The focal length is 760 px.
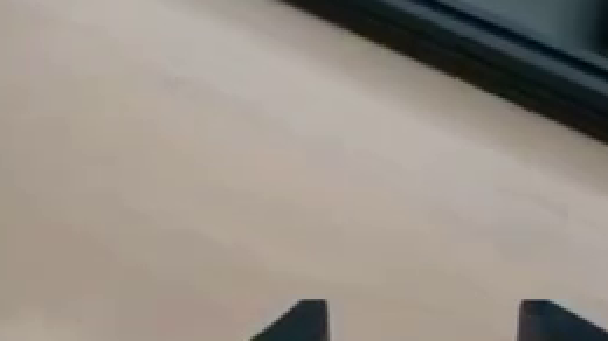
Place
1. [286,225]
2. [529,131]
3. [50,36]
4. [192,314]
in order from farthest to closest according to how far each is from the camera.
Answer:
1. [50,36]
2. [529,131]
3. [286,225]
4. [192,314]

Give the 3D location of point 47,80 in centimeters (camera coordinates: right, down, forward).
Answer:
(-9.2, -3.2, 28.0)

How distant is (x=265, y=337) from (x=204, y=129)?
0.18m

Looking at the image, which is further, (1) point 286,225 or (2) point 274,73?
(2) point 274,73

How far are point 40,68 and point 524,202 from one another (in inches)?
7.06

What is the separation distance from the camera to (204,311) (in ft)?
0.71

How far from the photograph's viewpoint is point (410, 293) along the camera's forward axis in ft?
0.72

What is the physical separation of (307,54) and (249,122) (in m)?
0.04

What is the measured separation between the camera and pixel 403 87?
0.924 ft

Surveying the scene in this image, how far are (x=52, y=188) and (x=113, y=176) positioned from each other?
0.062ft

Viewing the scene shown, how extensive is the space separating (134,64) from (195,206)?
74mm

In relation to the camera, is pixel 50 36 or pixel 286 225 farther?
pixel 50 36

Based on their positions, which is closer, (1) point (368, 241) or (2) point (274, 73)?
(1) point (368, 241)

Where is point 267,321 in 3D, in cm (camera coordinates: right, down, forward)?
(-1.0, 4.3, 21.4)

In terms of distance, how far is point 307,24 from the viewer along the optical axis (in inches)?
12.02

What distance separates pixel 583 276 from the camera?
0.23m

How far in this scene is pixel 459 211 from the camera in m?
0.24

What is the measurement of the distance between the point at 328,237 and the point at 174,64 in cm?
9.8

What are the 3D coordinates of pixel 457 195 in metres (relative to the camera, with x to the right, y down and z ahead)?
(0.050, 0.008, 0.247)

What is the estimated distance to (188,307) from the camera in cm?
21.7

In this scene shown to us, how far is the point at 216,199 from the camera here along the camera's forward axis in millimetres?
243

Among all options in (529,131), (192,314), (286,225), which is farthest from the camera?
(529,131)

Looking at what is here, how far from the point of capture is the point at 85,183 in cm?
24.8
